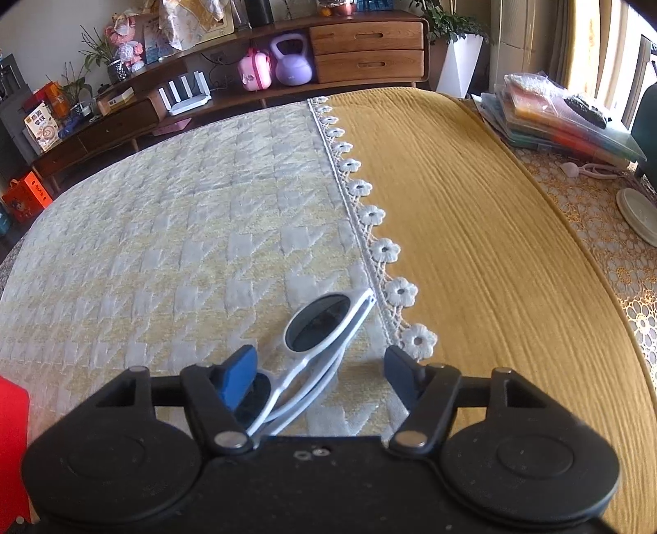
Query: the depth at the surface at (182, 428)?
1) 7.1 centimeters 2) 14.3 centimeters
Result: 2
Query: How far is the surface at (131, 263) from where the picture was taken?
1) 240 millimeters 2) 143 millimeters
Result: 1
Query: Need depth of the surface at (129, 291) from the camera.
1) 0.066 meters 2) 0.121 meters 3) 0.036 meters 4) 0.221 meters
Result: 4
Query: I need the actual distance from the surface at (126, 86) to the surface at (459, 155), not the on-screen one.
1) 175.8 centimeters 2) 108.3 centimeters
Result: 1
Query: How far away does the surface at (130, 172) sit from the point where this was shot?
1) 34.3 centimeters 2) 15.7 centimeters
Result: 1
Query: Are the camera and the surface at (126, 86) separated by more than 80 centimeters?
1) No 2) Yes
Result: 2
